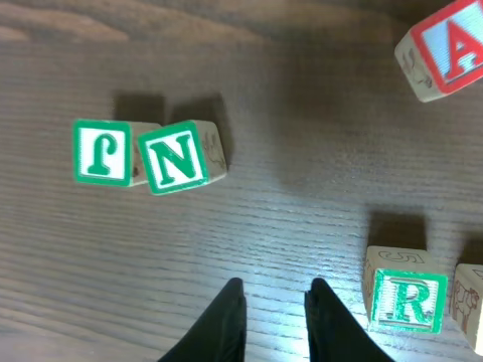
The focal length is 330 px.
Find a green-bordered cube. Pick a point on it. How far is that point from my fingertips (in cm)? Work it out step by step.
Where the fingertips would meet: at (269, 297), depth ≈ 9.5 cm
Green-bordered cube: at (404, 278), depth ≈ 14.0 cm
Ahead = object depth - fingertip depth = 14.0 - 9.5 = 4.5 cm
Right of the fingertips ≈ 5.7 cm
Down from the fingertips ≈ 0.8 cm
Straight-line distance = √(ahead² + right² + down²) = √(4.5² + 5.7² + 0.8²) = 7.3 cm
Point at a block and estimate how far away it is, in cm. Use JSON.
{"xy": [455, 46], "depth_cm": 12.4}
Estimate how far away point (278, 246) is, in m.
0.178
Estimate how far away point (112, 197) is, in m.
0.189
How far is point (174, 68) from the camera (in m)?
0.173
